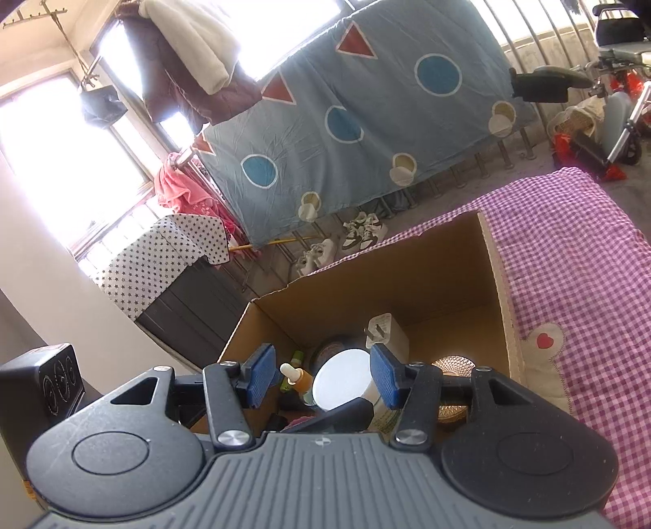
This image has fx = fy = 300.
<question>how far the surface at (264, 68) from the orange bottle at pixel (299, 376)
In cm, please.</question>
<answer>Approximately 166.6 centimetres.</answer>
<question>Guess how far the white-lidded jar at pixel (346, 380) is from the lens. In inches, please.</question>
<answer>7.9 inches or so.</answer>
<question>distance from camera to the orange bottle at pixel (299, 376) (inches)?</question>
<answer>Maybe 10.7 inches.</answer>
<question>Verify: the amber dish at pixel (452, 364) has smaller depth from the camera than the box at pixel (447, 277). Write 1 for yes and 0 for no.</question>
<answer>1</answer>
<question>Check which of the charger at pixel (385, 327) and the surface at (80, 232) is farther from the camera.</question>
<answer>The surface at (80, 232).</answer>
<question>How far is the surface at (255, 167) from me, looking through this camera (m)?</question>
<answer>Roughly 1.572 metres from the viewpoint.</answer>
